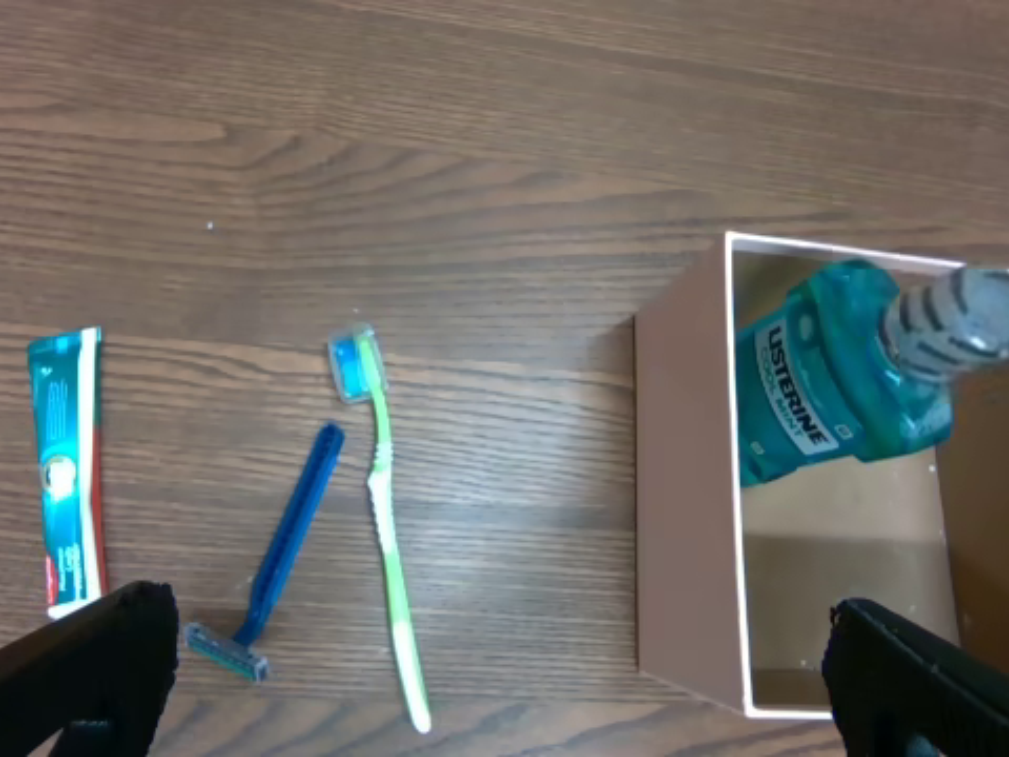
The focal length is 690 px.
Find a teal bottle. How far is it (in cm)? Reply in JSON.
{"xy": [848, 360], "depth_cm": 24.0}
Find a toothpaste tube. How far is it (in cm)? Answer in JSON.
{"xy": [64, 356], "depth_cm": 30.9}
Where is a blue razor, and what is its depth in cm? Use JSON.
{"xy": [228, 650], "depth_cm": 28.4}
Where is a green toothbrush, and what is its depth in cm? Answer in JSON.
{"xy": [354, 350], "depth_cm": 33.4}
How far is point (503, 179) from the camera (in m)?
0.384
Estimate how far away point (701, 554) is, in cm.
27.3
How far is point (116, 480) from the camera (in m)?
0.308
